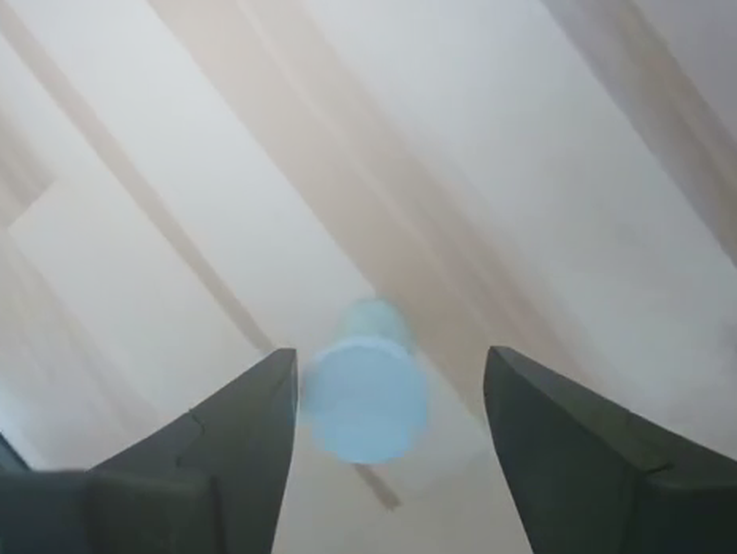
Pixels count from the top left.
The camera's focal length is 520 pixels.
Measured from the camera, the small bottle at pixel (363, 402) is 108 mm away.
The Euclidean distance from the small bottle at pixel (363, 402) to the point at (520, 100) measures 102 mm.
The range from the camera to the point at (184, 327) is 171 mm.
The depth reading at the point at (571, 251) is 162 mm.
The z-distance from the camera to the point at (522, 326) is 167 mm.
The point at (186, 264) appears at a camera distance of 167 mm.
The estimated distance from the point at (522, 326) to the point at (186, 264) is 111 mm.
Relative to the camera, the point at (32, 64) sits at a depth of 156 mm.
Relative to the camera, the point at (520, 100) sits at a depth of 154 mm.
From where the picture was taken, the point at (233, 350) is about 172 mm away.
